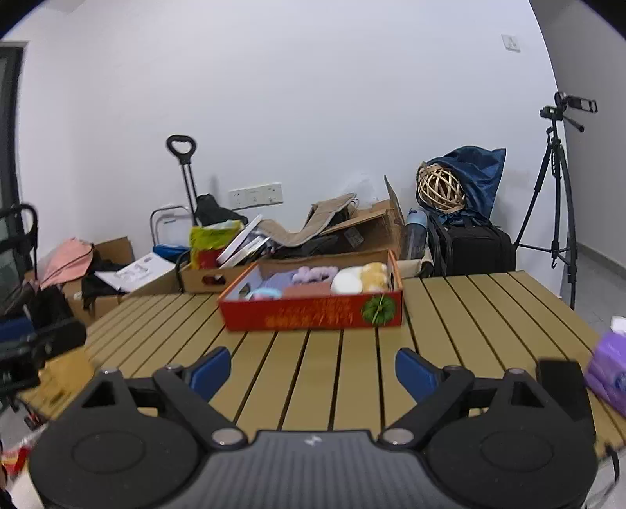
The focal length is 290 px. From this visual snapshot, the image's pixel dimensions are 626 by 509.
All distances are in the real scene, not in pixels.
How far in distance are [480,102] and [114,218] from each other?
6.647 ft

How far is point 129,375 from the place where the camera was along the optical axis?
0.43 metres

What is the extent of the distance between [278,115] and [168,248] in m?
0.82

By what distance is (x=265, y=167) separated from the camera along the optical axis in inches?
47.47

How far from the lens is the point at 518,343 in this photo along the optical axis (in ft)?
1.21

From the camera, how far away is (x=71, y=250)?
126.5 cm

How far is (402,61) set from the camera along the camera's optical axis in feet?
3.03

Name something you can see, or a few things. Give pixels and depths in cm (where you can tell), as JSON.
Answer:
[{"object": "purple tissue pack", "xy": [608, 372]}, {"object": "yellow plush", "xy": [375, 274], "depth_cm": 58.3}, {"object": "red box", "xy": [313, 313], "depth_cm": 49.7}, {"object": "white ball", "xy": [346, 283], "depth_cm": 58.6}, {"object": "tripod", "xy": [556, 188]}, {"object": "lilac scrunchie", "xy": [315, 273], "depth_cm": 64.3}]

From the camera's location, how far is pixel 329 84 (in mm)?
1020

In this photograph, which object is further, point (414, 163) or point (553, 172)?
point (414, 163)

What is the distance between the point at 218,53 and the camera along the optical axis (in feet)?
3.33

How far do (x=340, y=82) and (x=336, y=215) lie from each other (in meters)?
0.64

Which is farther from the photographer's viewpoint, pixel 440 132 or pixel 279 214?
pixel 279 214

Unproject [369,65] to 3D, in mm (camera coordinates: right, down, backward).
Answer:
(232, -917, -957)

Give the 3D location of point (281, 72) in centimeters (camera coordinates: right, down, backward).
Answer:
(-14.6, -92.5, -102.7)

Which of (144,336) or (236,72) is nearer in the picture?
(144,336)

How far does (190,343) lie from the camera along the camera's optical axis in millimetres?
521

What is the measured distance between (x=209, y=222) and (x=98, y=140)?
113.2 centimetres
